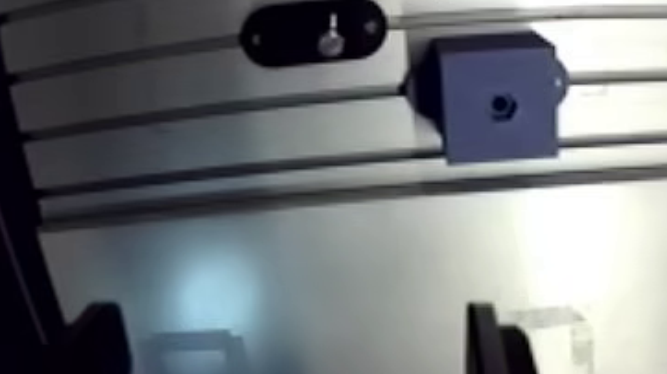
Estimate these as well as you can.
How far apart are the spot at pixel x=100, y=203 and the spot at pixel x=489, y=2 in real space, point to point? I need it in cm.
34.4 cm
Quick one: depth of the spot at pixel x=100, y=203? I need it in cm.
56.3 cm
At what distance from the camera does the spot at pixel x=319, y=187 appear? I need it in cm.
54.4 cm
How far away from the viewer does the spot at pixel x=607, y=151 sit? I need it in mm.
516 mm
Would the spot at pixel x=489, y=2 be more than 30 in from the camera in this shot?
no
